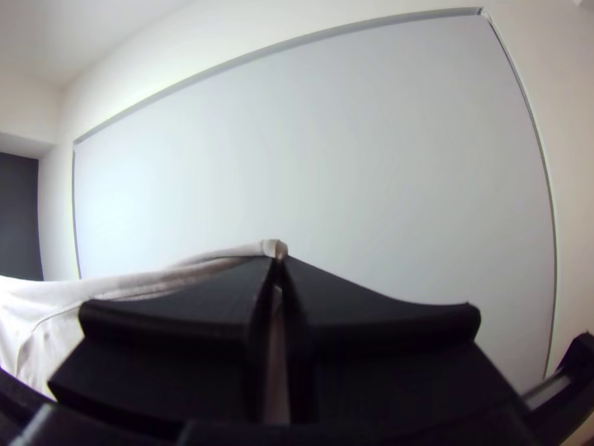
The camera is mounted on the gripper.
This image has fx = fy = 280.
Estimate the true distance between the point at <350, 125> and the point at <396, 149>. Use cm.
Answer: Straight line: 13.3 cm.
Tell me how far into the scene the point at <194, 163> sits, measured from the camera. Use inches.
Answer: Approximately 31.8 in.
